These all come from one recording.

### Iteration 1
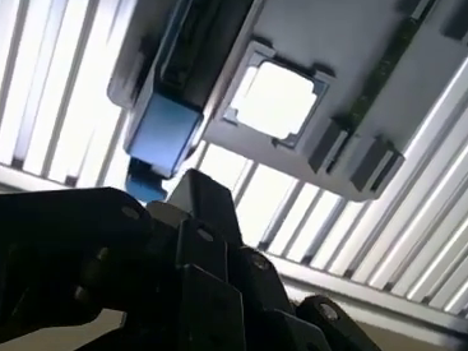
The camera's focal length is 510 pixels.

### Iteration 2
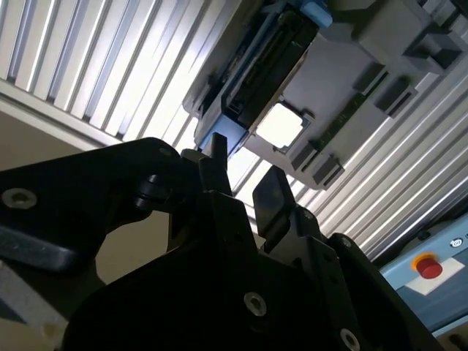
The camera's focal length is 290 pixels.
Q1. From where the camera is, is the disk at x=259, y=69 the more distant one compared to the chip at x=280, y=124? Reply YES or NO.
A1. NO

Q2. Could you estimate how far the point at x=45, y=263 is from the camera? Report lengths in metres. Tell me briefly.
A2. Somewhere near 0.061 meters.

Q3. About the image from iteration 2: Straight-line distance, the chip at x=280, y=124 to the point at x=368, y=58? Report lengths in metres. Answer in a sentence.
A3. It comes to 0.113 meters.

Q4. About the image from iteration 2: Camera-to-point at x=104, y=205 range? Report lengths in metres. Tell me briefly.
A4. 0.075 meters from the camera.

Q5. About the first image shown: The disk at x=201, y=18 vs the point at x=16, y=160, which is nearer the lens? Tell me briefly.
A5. Going with the disk at x=201, y=18.

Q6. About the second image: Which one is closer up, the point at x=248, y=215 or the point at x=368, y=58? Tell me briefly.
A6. Looks like the point at x=368, y=58.

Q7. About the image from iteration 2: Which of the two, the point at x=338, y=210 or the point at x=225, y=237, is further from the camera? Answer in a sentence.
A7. It would be the point at x=338, y=210.

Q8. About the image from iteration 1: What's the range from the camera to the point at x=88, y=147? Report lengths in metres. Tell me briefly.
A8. Roughly 0.350 meters.

